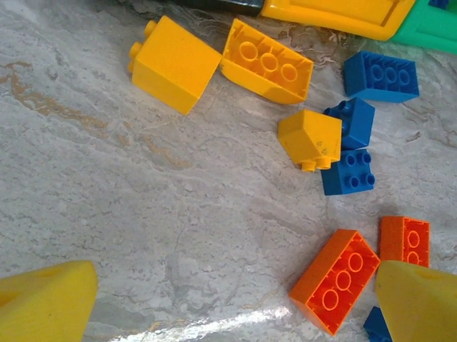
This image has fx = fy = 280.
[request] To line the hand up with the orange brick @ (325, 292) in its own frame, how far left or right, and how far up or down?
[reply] 5.9 centimetres to the right; 7.6 centimetres down.
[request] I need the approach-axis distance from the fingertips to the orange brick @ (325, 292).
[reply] 6.0 centimetres.
